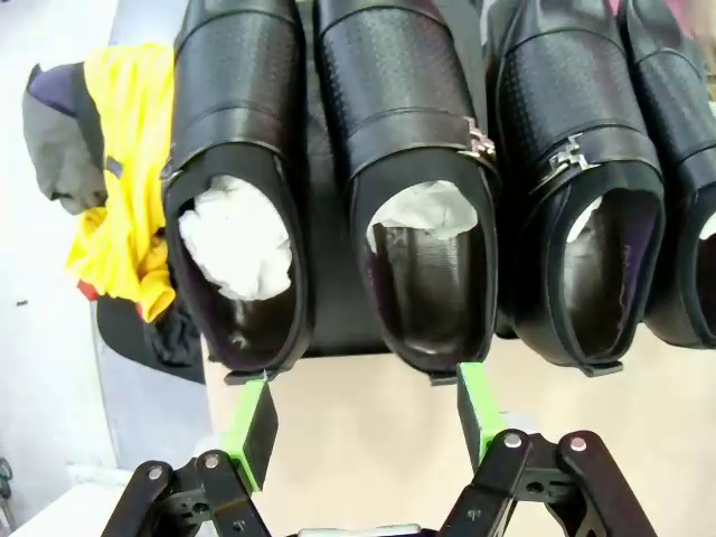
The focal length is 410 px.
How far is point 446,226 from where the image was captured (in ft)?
0.629

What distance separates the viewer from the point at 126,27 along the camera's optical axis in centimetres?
123.6

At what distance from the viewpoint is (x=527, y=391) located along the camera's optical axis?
35.6 centimetres

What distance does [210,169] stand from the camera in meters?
0.163

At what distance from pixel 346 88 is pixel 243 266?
10.6 centimetres

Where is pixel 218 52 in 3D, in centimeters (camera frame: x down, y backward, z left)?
(-11.9, -18.4, 7.6)

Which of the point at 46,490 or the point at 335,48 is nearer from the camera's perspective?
the point at 335,48

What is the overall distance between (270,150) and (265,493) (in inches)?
13.36

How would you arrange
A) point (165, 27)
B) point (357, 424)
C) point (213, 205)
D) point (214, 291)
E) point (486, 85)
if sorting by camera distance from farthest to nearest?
point (165, 27), point (357, 424), point (486, 85), point (214, 291), point (213, 205)

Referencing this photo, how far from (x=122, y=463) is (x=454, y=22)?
1682 millimetres

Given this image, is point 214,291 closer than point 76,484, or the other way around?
point 214,291

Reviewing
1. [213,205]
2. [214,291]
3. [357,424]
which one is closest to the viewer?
[213,205]

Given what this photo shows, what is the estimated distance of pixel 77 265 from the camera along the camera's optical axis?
0.702 metres

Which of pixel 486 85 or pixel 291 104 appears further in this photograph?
pixel 486 85

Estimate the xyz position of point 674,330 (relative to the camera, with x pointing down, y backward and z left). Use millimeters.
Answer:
(38, -224, -219)

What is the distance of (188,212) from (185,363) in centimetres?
66.7

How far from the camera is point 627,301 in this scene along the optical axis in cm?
20.6

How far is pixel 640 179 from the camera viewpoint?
16.4 centimetres

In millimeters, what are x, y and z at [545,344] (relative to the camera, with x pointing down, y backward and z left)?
(40, -220, -108)

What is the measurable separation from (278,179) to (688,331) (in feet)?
0.892

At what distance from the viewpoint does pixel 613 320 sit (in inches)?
8.29

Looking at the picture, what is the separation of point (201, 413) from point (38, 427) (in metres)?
0.896

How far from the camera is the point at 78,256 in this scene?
70.5cm
